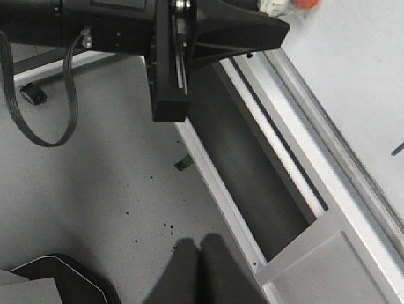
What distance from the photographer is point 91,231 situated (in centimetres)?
117.6

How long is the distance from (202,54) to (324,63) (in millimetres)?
87

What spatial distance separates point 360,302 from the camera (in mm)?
405

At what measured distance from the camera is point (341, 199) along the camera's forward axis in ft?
1.13

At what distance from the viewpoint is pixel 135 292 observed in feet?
3.63

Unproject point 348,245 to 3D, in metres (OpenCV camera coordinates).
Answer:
(0.128, 0.081, 0.376)

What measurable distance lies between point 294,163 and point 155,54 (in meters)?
0.22

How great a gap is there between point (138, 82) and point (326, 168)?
3.643ft

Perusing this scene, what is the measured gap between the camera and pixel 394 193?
0.28m

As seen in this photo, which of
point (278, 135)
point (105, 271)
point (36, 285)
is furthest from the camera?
point (105, 271)

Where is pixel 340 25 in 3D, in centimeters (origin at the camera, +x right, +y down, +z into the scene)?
(8.4, -7.7, 26.4)

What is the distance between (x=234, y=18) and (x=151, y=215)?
3.272ft

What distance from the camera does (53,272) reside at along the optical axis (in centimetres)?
99.8

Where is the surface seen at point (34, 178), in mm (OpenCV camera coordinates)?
(-477, 75, 1236)

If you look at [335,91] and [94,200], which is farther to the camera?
[94,200]

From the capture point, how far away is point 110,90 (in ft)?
4.52

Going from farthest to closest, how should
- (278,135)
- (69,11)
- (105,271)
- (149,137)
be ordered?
(149,137)
(105,271)
(278,135)
(69,11)

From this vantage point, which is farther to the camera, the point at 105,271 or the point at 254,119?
the point at 105,271

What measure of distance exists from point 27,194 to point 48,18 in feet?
3.52

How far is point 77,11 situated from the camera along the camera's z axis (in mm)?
234

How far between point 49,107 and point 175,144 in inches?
16.07

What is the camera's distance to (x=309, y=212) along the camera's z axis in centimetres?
42.3

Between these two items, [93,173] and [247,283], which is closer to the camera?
[247,283]
